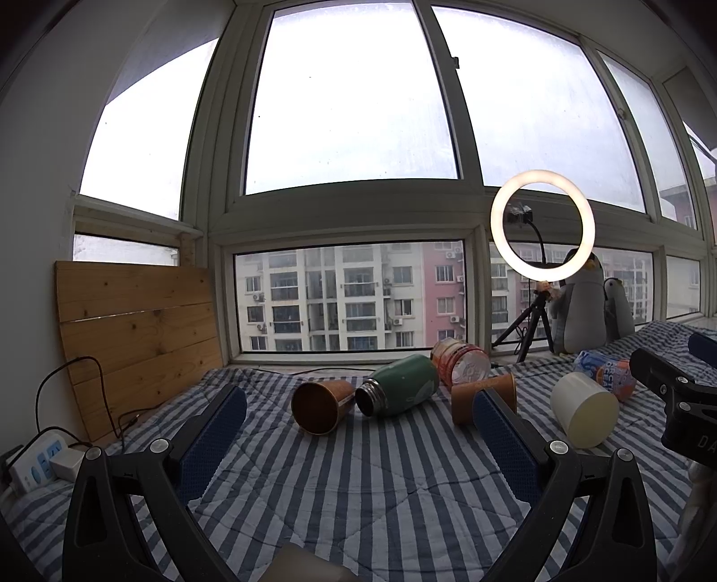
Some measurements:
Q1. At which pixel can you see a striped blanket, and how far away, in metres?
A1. [359, 493], 0.22 m

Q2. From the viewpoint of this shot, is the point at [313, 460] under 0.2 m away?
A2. no

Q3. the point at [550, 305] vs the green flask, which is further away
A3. the point at [550, 305]

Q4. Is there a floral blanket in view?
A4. no

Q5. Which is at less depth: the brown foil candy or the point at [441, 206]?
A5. no brown foil candy in view

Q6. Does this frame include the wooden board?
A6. yes

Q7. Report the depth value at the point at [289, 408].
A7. 0.41 m

